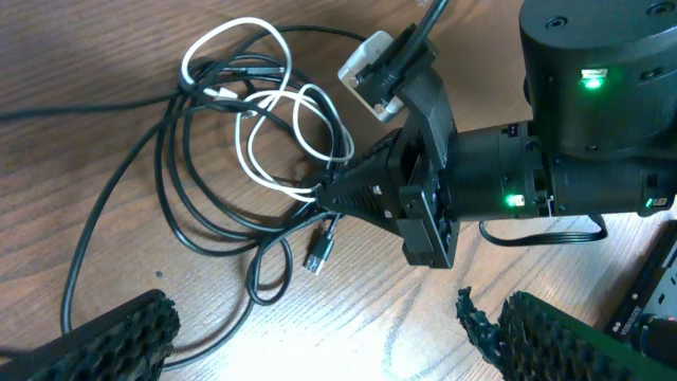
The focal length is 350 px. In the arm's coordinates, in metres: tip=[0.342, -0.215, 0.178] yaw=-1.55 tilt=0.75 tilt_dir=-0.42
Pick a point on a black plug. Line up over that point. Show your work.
Black plug: at (318, 257)
Going straight down, the gripper lands at: (251, 282)
Gap right in the picture ≈ 0.053 m
Gap up in the picture ≈ 0.019 m
Picture right, in the arm's axes = (cos(yaw), sin(yaw)) = (cos(-1.55), sin(-1.55)) = (0.021, -1.000)
Picture up, in the arm's axes = (-sin(yaw), cos(yaw)) = (1.000, 0.021)
Move = gap right × picture right + gap up × picture up = 0.053 × (0.021, -1.000) + 0.019 × (1.000, 0.021) = (0.020, -0.053) m
Target = tip + move = (0.342, -0.215) + (0.020, -0.053) = (0.362, -0.268) m
Length of the move = √(0.020² + (-0.053)²) = 0.057 m
Lined up already (within 0.02 m)? 0.057 ≥ 0.02, so no
